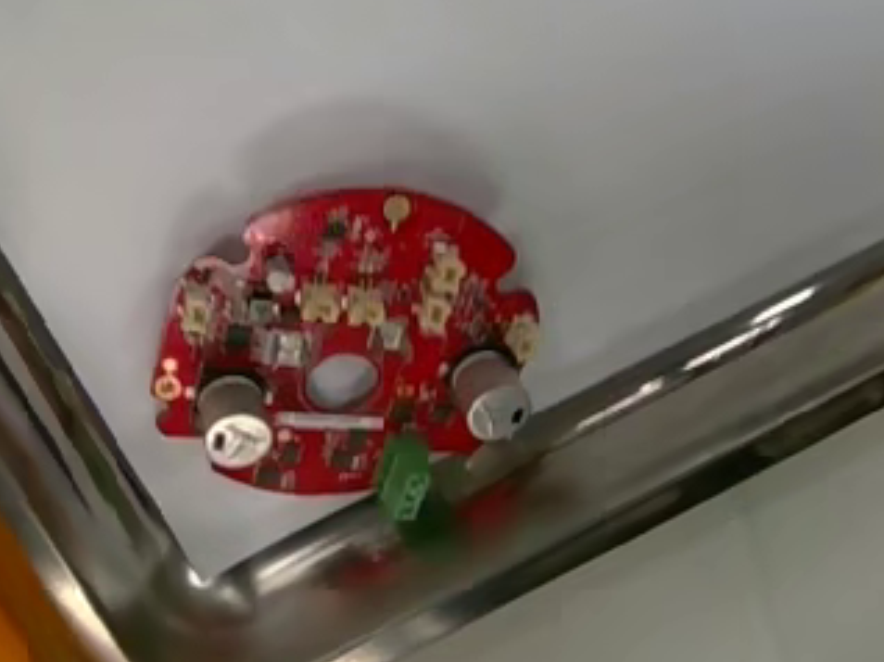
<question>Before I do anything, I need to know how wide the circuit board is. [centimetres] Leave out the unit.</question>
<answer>9.0</answer>
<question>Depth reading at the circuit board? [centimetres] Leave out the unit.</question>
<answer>26.0</answer>
